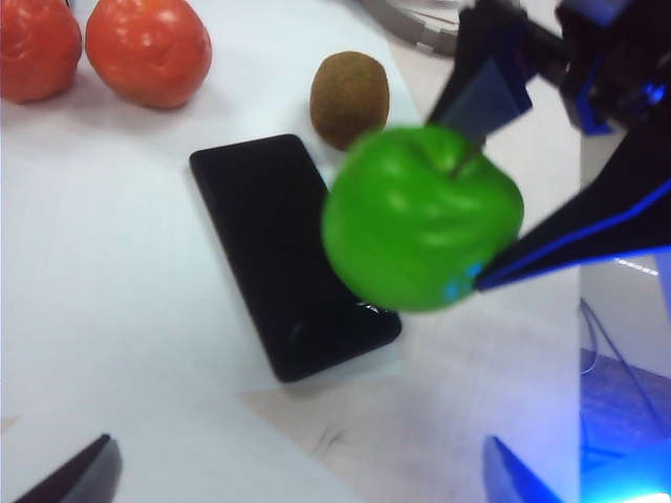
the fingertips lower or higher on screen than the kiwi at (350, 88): lower
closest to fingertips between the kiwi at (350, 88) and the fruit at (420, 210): fruit
